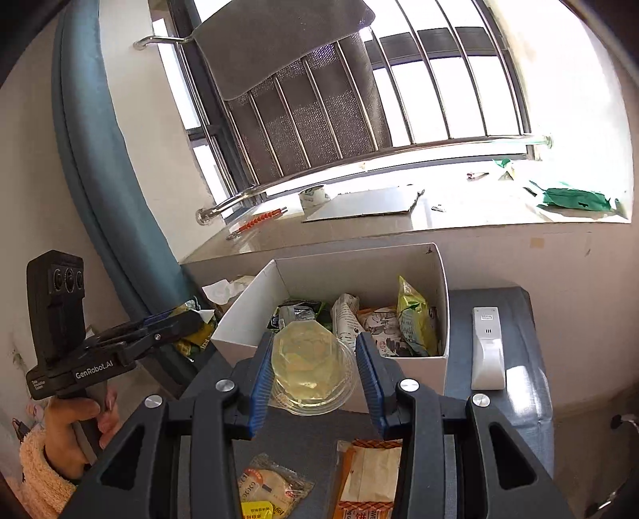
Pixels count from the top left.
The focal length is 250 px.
Is a grey table in the frame? Return JSON.
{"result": true}
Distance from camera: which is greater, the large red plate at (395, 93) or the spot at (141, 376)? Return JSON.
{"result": null}
Depth to the spot at (432, 223), please. [meters] Return JSON.
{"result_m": 0.377}
Check whether the camera can see a white remote. Return JSON.
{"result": true}
For the log: distance between the spot at (306, 430) and the spot at (309, 111) (meters)? Return JSON.
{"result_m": 0.884}
